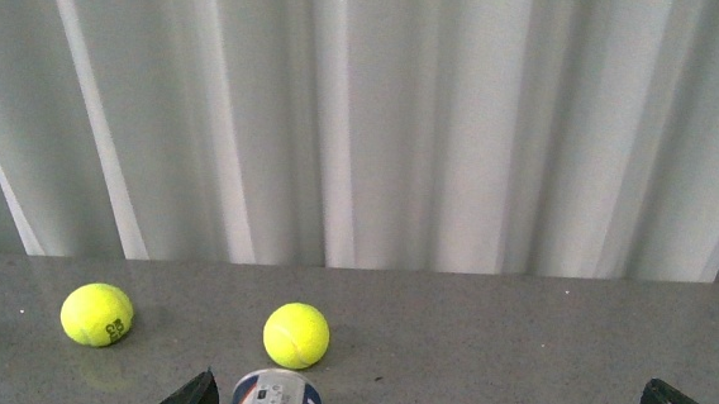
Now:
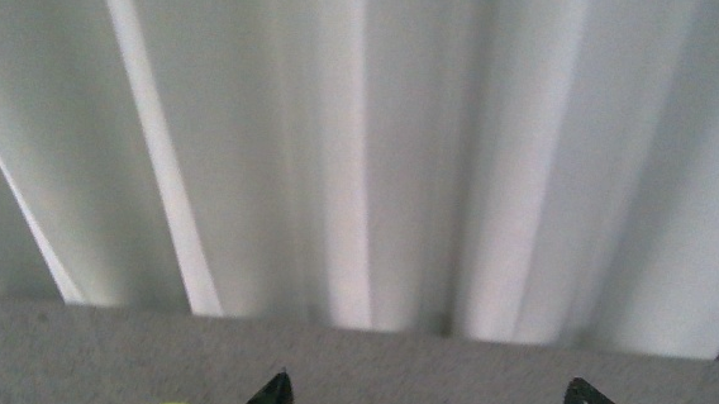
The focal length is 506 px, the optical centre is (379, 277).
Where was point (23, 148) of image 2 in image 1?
[7, 127]
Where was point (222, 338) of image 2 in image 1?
[145, 271]
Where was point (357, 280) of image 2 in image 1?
[237, 219]
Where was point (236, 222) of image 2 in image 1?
[153, 179]
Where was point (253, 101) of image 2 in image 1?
[162, 96]
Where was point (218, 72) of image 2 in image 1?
[138, 77]
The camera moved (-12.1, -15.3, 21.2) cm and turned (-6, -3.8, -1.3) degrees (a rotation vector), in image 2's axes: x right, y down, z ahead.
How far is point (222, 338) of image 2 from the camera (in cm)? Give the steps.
In image 1: (145, 271)
Lens distortion: small
Without the rotation = (145, 271) rotated by (6, 3.8, 1.3) degrees = (184, 214)
Shift in y = 214 − 338 = -124 px
Pixels from centre = 214 − 277 = -63 px
Depth = (focal length × move down − pixels from centre × move ahead) / shift = (506 × (-15.3) − (-63) × 21.2) / (-124) = (-7741.8 − (-1335.6)) / (-124) = -6406.2 / (-124) = 51.7 cm
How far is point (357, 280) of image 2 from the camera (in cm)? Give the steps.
In image 1: (237, 219)
Lens distortion: small
Without the rotation = (237, 219) rotated by (6, 3.8, 1.3) degrees = (272, 163)
Shift in y = 163 − 280 = -117 px
Pixels from centre = 163 − 277 = -114 px
Depth = (focal length × move down − pixels from centre × move ahead) / shift = (506 × (-15.3) − (-114) × 21.2) / (-117) = (-7741.8 − (-2416.8)) / (-117) = -5325 / (-117) = 45.5 cm
